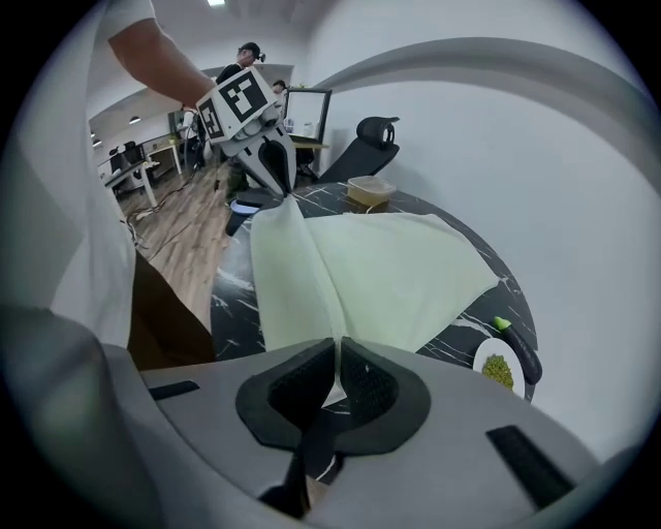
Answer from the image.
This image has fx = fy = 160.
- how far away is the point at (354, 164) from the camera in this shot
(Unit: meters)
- 0.736 m
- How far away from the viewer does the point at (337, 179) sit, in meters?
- 0.801 m
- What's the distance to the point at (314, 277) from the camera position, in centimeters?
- 20.8 cm
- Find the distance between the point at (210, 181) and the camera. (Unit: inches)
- 80.3 in
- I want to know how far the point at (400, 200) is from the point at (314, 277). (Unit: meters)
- 0.475 m
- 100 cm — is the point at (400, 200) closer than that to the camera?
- Yes
